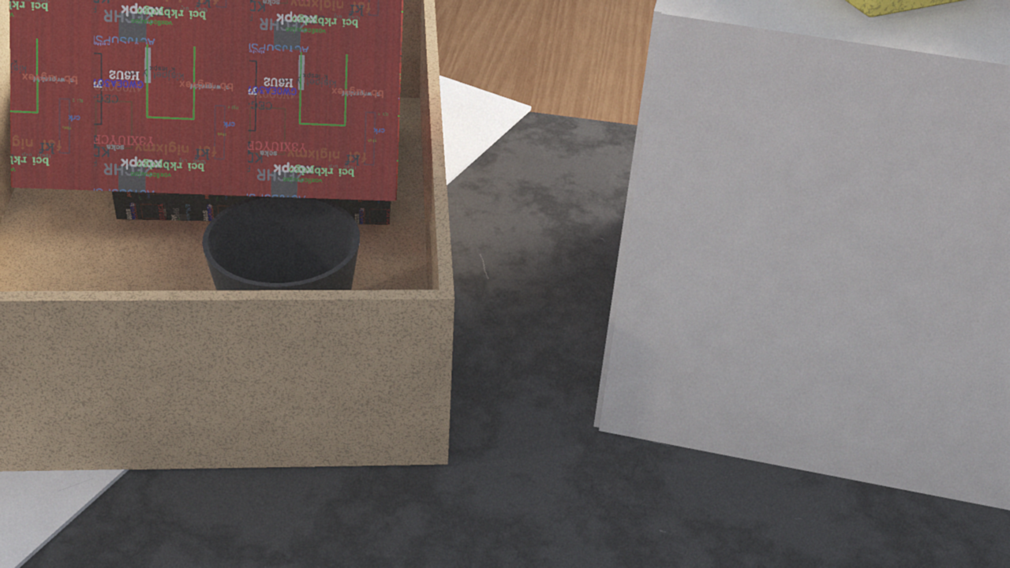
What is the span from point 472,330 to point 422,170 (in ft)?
0.57

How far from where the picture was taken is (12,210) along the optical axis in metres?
0.84

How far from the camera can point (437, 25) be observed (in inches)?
96.53

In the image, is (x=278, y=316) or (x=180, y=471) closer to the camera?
(x=278, y=316)

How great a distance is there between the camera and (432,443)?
0.68 metres

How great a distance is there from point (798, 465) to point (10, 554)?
16.79 inches

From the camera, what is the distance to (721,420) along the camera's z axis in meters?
0.69

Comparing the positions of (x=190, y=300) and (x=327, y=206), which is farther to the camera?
(x=327, y=206)

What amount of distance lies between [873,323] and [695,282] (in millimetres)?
93

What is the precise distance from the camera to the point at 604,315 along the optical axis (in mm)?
802

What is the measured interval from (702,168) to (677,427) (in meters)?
0.17

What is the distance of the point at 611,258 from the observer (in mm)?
849

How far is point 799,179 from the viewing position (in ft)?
1.94

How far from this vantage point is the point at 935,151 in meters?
0.57

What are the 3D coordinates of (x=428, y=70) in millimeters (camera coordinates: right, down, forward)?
(-49, -137, 790)

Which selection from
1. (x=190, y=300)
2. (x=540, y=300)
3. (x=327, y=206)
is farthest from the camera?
(x=540, y=300)

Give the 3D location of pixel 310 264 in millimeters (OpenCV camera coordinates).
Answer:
(-118, -12, 749)

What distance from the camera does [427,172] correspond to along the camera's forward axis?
2.646 feet

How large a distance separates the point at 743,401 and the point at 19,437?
0.39 metres

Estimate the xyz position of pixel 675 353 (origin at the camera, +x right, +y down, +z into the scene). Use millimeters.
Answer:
(93, 38, 672)

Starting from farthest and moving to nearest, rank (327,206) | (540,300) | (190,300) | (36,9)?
(540,300) > (327,206) > (36,9) > (190,300)

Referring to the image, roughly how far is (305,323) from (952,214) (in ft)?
1.04
